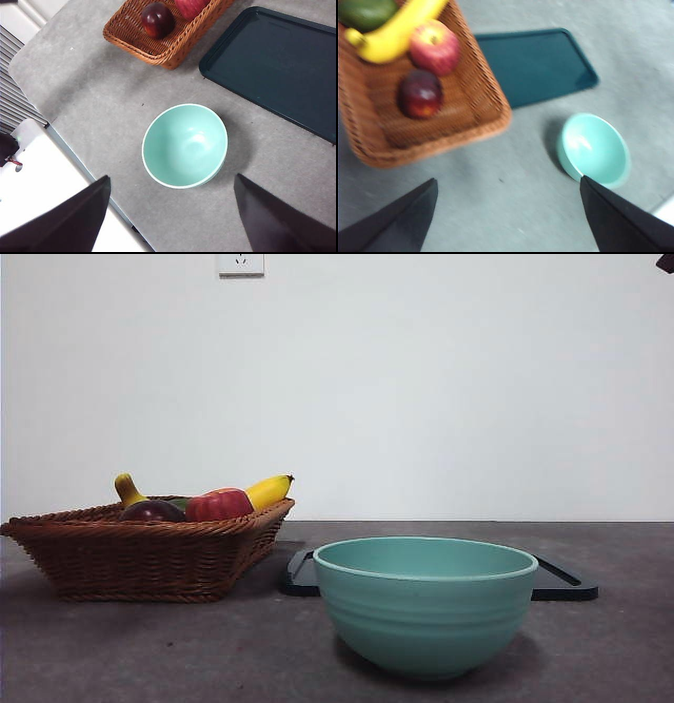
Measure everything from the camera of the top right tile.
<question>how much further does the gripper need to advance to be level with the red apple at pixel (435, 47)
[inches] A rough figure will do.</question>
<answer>9 in.</answer>
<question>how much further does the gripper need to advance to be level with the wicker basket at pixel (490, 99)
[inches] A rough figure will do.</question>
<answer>10 in.</answer>
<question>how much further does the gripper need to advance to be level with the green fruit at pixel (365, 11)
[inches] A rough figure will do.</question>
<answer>10 in.</answer>
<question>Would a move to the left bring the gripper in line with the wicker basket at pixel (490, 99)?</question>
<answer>Yes.</answer>
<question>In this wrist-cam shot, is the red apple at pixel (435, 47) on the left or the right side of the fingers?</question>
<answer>Left.</answer>
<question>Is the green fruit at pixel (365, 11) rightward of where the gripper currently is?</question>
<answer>No.</answer>
